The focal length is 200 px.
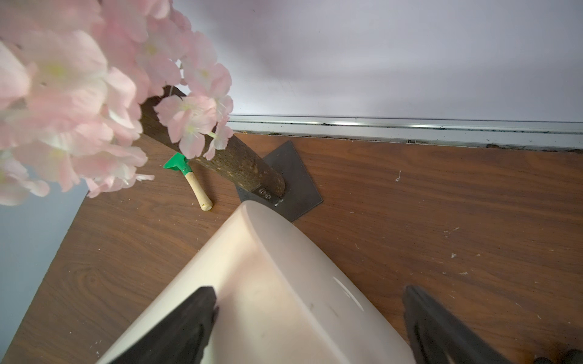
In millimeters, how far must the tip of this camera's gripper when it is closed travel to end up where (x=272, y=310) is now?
17

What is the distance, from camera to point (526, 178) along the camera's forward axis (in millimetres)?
278

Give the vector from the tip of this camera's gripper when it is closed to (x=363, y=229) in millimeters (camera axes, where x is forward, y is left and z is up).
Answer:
(223, -100, -17)

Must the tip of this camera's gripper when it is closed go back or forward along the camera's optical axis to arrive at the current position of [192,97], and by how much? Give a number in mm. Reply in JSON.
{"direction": "forward", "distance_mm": 40}

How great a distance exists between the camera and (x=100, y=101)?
0.09 metres

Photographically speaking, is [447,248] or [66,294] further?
[66,294]

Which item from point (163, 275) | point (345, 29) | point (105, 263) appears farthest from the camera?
point (105, 263)

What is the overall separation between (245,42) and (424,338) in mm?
333

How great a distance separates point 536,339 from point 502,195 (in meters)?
0.16

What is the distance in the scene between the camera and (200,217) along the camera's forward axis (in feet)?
1.41

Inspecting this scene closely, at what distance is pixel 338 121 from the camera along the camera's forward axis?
39.2cm

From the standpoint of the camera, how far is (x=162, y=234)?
445 mm

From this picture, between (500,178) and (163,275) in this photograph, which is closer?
(500,178)

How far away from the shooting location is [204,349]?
82mm

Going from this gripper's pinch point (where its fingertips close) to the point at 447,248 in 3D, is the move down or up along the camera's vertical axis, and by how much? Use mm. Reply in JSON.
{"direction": "down", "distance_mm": 32}

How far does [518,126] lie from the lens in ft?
0.97

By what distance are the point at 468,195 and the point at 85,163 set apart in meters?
0.40

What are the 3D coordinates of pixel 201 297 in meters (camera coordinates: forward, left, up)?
(0.083, 0.040, -0.044)

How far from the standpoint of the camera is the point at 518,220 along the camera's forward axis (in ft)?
0.87

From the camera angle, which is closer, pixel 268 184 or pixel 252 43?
pixel 252 43

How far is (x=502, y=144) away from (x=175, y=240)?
59.8cm

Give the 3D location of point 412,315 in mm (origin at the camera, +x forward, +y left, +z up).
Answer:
(88, -49, -53)

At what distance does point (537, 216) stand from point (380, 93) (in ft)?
0.83

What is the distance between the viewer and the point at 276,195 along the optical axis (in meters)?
0.37

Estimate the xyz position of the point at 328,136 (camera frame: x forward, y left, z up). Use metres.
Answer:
(0.404, -0.057, 0.086)

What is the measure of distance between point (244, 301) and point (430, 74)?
315 mm

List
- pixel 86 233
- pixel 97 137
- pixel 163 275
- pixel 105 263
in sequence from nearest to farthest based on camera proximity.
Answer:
pixel 97 137, pixel 163 275, pixel 105 263, pixel 86 233
